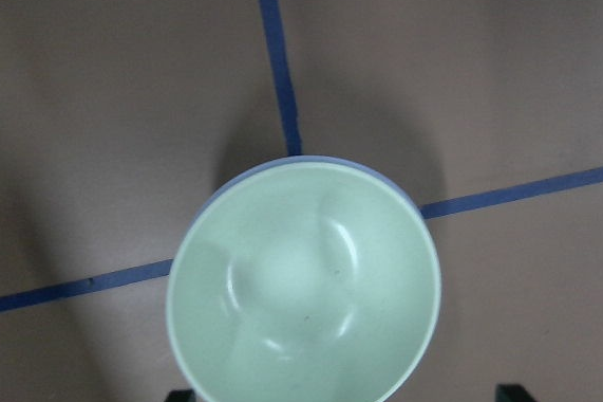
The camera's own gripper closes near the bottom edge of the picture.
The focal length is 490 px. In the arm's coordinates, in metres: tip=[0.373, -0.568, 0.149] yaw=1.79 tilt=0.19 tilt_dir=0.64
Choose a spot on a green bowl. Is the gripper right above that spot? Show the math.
Green bowl: at (302, 303)
Going straight down, the gripper lands at: (306, 250)
Gap right in the picture ≈ -0.004 m
Gap up in the picture ≈ -0.035 m
Picture right, in the arm's axes = (cos(yaw), sin(yaw)) = (cos(1.79), sin(1.79)) = (-0.217, 0.976)
Picture up, in the arm's axes = (-sin(yaw), cos(yaw)) = (-0.976, -0.217)
Move = gap right × picture right + gap up × picture up = -0.004 × (-0.217, 0.976) + (-0.035) × (-0.976, -0.217) = (0.035, 0.004) m
Goal = tip + move = (0.373, -0.568) + (0.035, 0.004) = (0.408, -0.564) m
Length of the move = √(0.035² + 0.004²) = 0.035 m
Lined up (within 0.02 m)? 0.035 ≥ 0.02, so no
